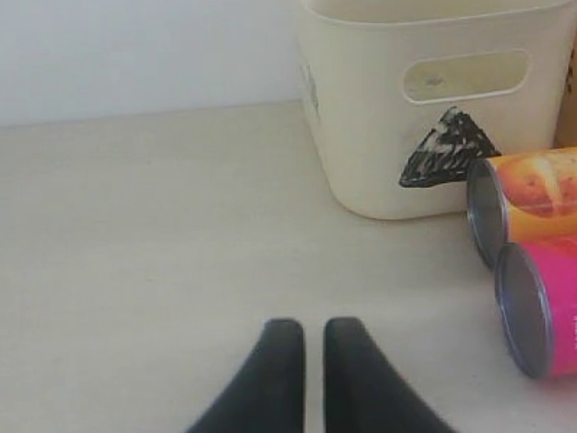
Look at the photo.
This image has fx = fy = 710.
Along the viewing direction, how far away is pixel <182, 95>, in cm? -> 68.0 centimeters
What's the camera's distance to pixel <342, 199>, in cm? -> 50.2 centimeters
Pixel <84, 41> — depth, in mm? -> 643 millimeters
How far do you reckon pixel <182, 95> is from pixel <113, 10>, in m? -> 0.098 meters
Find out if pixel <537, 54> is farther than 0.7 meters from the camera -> No
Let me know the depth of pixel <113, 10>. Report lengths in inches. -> 24.8 inches
